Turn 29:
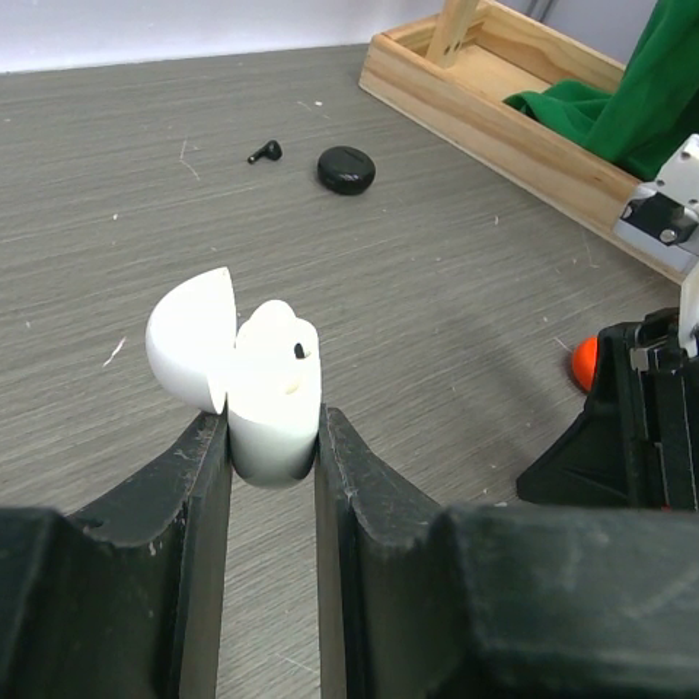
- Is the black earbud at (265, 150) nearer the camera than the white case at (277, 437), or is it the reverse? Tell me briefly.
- The white case is nearer.
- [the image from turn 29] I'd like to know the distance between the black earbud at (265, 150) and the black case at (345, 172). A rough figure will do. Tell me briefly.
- Just about 7 centimeters.
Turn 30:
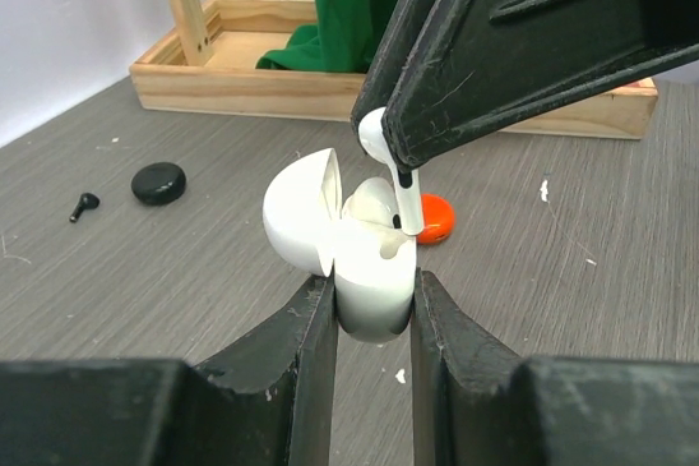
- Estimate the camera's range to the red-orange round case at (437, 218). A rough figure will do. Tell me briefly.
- That's 41 centimeters.
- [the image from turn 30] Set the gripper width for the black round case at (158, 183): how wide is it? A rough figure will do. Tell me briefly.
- Around 5 centimeters, I'd say.
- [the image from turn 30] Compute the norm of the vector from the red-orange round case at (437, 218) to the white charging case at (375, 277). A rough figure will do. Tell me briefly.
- Approximately 30 centimeters.
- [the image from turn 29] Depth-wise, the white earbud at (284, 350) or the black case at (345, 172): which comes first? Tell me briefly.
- The white earbud, by the look of it.
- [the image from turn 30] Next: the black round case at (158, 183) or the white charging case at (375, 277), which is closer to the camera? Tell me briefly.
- That would be the white charging case.
